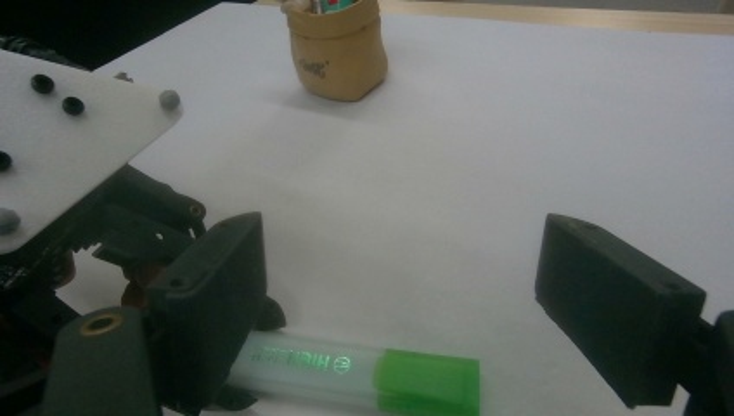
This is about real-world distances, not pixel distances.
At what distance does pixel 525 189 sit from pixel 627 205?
0.054 metres

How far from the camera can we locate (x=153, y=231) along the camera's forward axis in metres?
0.151

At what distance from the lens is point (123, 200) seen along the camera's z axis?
0.156m

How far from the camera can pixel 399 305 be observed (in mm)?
191

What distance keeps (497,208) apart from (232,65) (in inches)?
14.02

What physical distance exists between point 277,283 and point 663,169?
23.8 centimetres

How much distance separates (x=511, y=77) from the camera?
321mm

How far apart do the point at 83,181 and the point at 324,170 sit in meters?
0.171

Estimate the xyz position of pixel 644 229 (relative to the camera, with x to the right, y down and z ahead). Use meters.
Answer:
(0.148, 0.012, 0.198)

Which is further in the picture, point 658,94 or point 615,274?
point 658,94

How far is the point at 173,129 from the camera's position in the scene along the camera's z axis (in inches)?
13.97

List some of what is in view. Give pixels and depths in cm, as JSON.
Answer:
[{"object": "tan pouch", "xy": [340, 56], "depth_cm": 30.3}, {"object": "cap", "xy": [428, 382], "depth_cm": 14.9}]

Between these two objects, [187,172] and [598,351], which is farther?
[187,172]

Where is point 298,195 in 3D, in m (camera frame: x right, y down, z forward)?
(-0.047, -0.009, 0.262)

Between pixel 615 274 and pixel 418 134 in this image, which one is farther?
pixel 418 134

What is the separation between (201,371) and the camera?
6.6 cm

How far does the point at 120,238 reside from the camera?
0.482 feet

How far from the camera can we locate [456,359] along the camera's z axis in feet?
0.512
